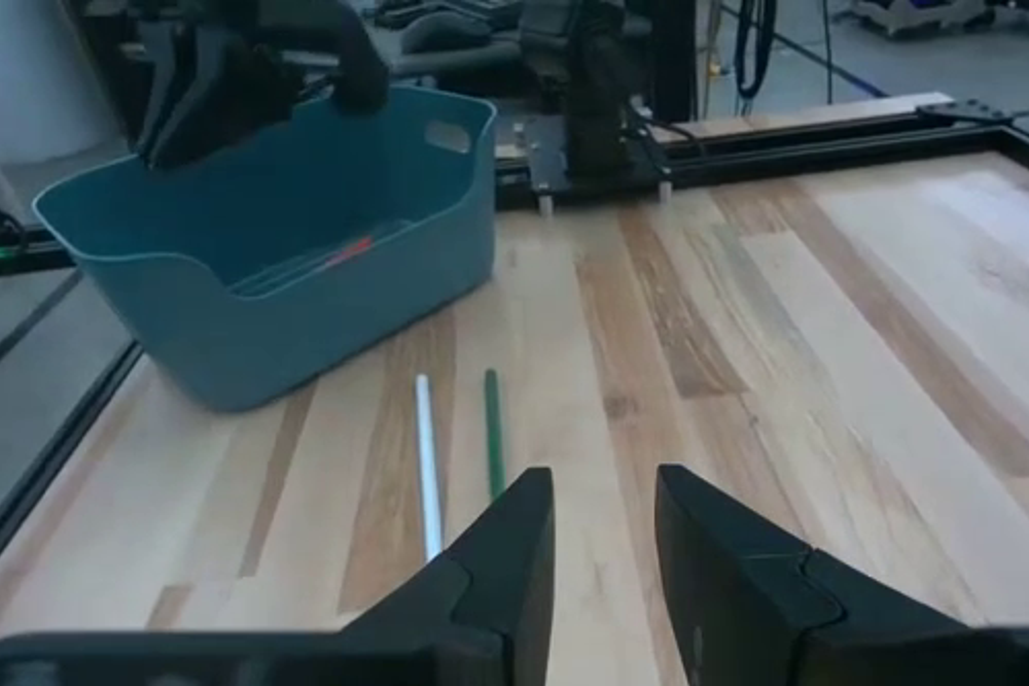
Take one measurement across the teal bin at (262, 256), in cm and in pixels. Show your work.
Actual size ≈ 24.0 cm
Opposite edges: (112, 305), (492, 192)
Size in the image = √((492 − 112)² + (305 − 192)²) = 396 px
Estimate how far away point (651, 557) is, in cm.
30.1
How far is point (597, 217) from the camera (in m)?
0.590
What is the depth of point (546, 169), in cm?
62.3
